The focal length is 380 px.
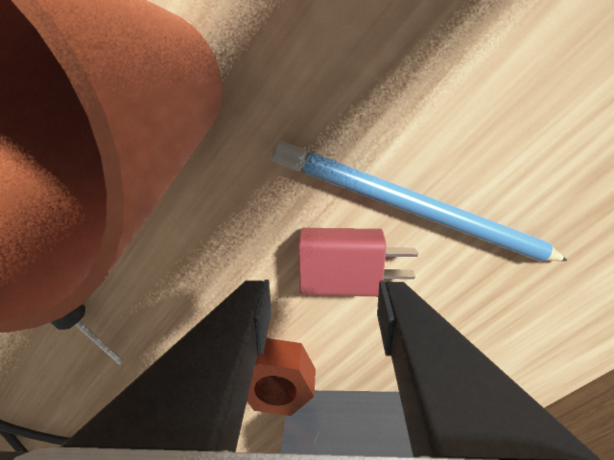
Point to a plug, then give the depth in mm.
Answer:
[346, 262], 176 mm

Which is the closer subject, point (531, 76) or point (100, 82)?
point (100, 82)

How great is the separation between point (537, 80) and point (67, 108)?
0.607 ft

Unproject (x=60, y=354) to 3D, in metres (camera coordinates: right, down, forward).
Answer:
(-0.156, 0.079, 0.241)

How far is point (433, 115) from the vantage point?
0.16 meters

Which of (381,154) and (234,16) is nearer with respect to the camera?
(234,16)

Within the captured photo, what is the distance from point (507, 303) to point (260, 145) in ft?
0.50

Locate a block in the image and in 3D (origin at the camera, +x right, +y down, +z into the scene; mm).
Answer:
(348,425), at (24, 113, 218)

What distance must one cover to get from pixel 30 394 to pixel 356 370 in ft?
0.73

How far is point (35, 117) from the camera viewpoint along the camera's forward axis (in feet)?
0.43

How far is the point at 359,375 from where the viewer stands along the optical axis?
0.23 meters

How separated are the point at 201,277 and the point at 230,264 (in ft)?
0.06

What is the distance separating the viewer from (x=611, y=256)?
18.6 cm

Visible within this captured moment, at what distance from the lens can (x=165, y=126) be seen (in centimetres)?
8.6

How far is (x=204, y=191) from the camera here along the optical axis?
0.603 ft

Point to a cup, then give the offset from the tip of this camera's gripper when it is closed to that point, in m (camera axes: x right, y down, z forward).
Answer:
(55,152), offset (-0.095, -0.051, -0.001)

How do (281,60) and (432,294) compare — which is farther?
(432,294)

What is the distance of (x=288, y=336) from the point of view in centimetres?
22.3

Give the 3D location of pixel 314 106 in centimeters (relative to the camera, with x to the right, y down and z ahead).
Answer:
(0.3, -5.3, 16.3)

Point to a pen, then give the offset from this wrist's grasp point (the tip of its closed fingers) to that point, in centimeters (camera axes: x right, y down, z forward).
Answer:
(413, 202), offset (4.1, -3.6, 3.5)

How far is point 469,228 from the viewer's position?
17.3 cm

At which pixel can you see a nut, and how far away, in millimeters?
[278, 388], 231 millimeters
